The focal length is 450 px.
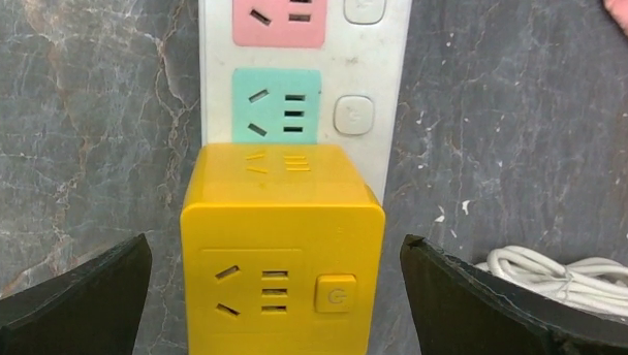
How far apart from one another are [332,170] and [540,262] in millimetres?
267

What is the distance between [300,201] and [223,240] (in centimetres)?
2.4

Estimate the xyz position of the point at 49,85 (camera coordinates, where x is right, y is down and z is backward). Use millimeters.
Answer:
(-133, -47, -215)

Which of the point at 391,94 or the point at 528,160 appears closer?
the point at 391,94

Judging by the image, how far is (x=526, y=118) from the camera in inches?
14.37

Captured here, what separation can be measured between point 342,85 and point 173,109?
0.12 meters

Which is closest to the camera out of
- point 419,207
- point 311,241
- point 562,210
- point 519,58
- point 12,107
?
point 311,241

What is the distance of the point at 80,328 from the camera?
0.09m

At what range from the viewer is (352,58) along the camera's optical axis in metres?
0.17

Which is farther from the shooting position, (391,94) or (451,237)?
(451,237)

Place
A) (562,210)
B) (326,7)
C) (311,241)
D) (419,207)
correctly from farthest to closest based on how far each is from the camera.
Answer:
1. (562,210)
2. (419,207)
3. (326,7)
4. (311,241)

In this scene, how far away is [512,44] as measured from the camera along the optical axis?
0.35 metres

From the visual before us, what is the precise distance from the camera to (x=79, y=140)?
0.22 m

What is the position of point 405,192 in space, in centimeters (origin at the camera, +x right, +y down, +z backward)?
(6.3, 1.1, -31.6)

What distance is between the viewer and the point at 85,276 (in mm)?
100

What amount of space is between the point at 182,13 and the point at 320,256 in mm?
178

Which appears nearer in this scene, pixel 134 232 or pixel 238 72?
pixel 238 72

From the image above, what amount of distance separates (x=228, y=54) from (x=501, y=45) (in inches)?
10.39

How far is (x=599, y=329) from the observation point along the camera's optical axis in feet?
0.26

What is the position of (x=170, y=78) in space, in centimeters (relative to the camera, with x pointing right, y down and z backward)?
(-7.9, -5.4, -24.2)

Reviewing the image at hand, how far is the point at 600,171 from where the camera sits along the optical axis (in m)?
0.41

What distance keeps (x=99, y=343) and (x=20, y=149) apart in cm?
15.4

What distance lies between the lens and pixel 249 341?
0.14 meters
